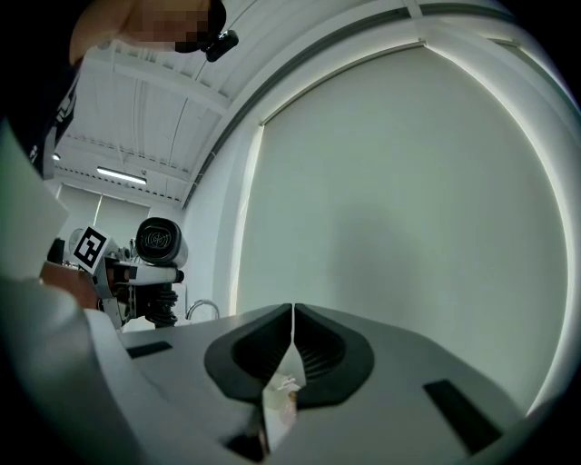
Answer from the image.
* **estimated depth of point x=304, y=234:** 57.4cm
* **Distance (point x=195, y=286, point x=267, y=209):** 102.9cm
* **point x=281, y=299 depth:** 57.8cm
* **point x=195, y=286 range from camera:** 108.2cm
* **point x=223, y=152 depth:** 137.5cm
